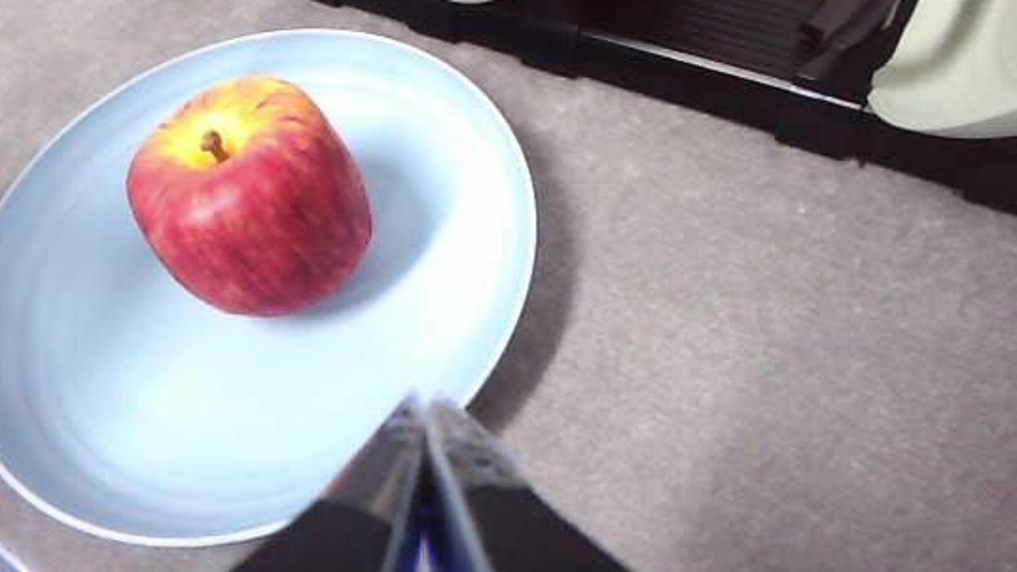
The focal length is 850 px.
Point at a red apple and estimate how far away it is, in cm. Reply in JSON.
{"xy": [252, 196], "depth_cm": 24.0}
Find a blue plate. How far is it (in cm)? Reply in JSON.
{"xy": [89, 375], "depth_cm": 28.9}
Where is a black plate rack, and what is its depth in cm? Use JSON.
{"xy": [714, 14], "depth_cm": 32.8}
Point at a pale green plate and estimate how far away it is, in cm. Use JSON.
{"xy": [949, 50], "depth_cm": 28.3}
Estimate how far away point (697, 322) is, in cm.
26.7
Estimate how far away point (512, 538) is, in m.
0.09
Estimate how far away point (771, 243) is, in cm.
27.7
